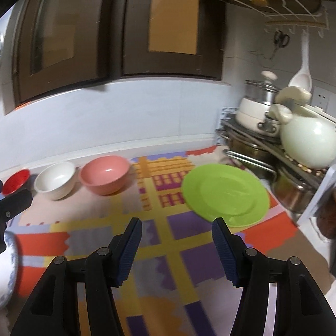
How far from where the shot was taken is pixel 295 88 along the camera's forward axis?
207mm

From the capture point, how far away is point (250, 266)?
6.1cm

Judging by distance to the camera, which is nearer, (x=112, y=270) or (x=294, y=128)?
(x=112, y=270)

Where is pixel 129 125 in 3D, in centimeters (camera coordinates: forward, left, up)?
(44.6, 11.3, 12.3)

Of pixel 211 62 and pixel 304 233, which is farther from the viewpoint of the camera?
pixel 211 62

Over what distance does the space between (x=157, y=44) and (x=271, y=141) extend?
0.439 m

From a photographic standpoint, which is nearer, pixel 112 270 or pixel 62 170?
pixel 112 270

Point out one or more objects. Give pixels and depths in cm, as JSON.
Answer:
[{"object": "green plate", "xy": [226, 195], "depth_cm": 35.8}]

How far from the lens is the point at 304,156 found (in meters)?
0.231

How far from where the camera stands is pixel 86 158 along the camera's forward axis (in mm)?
438

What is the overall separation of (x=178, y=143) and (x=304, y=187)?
0.386 m

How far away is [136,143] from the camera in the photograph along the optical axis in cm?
47.9

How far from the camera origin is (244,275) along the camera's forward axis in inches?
2.24

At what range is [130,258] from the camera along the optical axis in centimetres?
8.2

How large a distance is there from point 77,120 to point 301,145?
543 millimetres

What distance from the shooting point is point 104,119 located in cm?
41.2

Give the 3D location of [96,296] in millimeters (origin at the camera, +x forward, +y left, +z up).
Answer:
(43, 29, -50)

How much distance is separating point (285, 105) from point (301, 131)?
83 mm
